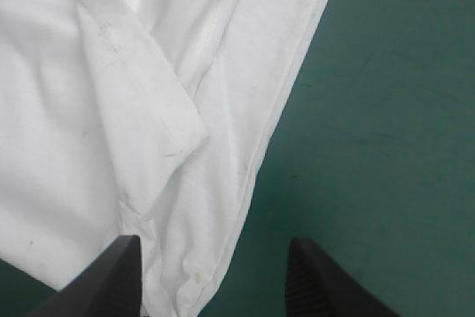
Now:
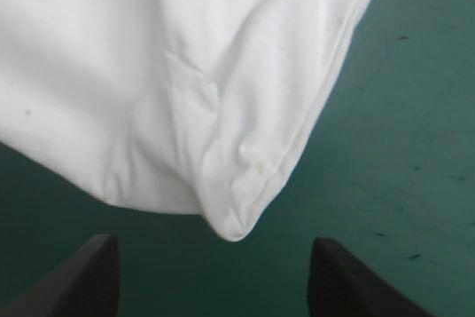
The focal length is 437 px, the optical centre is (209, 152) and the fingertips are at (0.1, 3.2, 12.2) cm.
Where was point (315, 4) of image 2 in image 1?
[227, 157]
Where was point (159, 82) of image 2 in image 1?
[120, 218]
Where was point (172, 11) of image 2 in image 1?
[119, 174]
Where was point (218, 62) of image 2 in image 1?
[152, 206]
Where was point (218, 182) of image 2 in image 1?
[160, 291]
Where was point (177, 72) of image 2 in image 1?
[125, 214]
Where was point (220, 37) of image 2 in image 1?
[153, 189]
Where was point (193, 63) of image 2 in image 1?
[134, 209]
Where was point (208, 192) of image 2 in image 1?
[152, 300]
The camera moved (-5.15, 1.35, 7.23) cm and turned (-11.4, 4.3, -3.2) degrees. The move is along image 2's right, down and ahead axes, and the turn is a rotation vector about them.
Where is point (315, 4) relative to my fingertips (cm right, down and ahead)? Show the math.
Match in image 1: (227, 157)
Lens distortion: small
Corrected for the turn = (227, 157) rotated by (11.4, -4.3, 3.2) degrees = (196, 69)
Parallax in x = 196 − 315 = -119 px
Pixels from centre = 196 − 209 = -13 px
Depth = (focal length × move right − pixels from centre × move ahead) / parallax = (437 × (-5.15) − (-13) × 7.23) / (-119) = (-2250.55 − (-93.99)) / (-119) = -2156.56 / (-119) = 18.1 cm
Right of the camera = (x − centre x) × depth / focal length = (315 − 209) × 18.1 / 437 = 4.4 cm
Down from the camera = (y − centre y) × depth / focal length = (4 − 152) × 18.1 / 437 = -6.1 cm
From the fingertips = (right, down, depth) − fingertips = (4.4, -6.1, 18.1) − (0.1, 3.2, 12.2) = (4.3, -9.3, 5.9) cm
Between the fingers? no
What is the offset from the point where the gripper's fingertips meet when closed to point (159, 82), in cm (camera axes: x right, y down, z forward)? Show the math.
Match in image 1: (120, 218)
Lens distortion: small
Corrected for the turn = (120, 218) rotated by (11.4, -4.3, 3.2) degrees = (85, 125)
Parallax in x = 85 − 159 = -74 px
Pixels from centre = 85 − 209 = -124 px
Depth = (focal length × move right − pixels from centre × move ahead) / parallax = (437 × (-5.15) − (-124) × 7.23) / (-74) = (-2250.55 − (-896.52)) / (-74) = -1354.03 / (-74) = 18.3 cm
Right of the camera = (x − centre x) × depth / focal length = (159 − 209) × 18.3 / 437 = -2.1 cm
Down from the camera = (y − centre y) × depth / focal length = (82 − 152) × 18.3 / 437 = -2.9 cm
From the fingertips = (right, down, depth) − fingertips = (-2.1, -2.9, 18.3) − (0.1, 3.2, 12.2) = (-2.2, -6.1, 6.1) cm
Between the fingers? no
